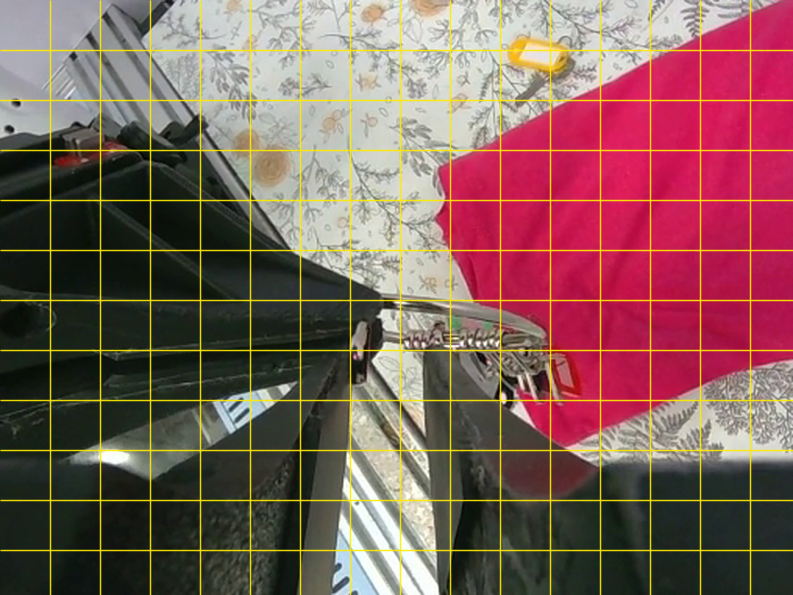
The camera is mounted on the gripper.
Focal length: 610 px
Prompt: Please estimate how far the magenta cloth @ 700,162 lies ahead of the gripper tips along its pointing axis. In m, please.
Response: ~0.226 metres.

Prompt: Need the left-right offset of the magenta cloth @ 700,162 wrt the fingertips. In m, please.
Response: Right 0.198 metres.

